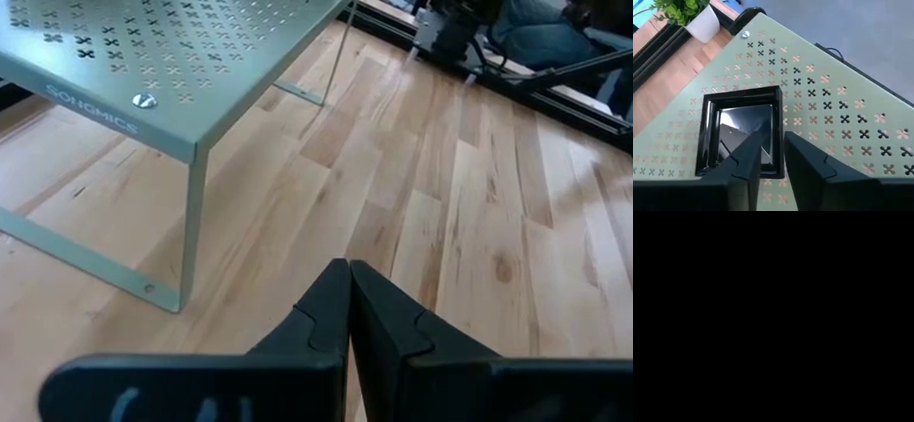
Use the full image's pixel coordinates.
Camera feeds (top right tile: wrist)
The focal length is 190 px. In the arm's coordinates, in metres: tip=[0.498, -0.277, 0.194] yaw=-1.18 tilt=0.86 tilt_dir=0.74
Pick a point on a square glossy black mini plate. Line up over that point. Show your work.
Square glossy black mini plate: pixel (741, 127)
Going straight down, the gripper lands at: (790, 152)
Gap right in the image ≈ -0.034 m
Gap up in the image ≈ 0.018 m
Image right, in the arm's axes = (cos(yaw), sin(yaw)) = (cos(-1.18), sin(-1.18)) = (0.381, -0.925)
Image up, in the arm's axes = (-sin(yaw), cos(yaw)) = (0.925, 0.381)
Move = gap right × image right + gap up × image up = -0.034 × (0.381, -0.925) + 0.018 × (0.925, 0.381) = (0.004, 0.038) m
New position = tip + move = (0.498, -0.277) + (0.004, 0.038) = (0.502, -0.239) m
Distance to move = √(0.004² + 0.038²) = 0.038 m
Already lined up (within 0.02 m)? 0.038 ≥ 0.02, so no
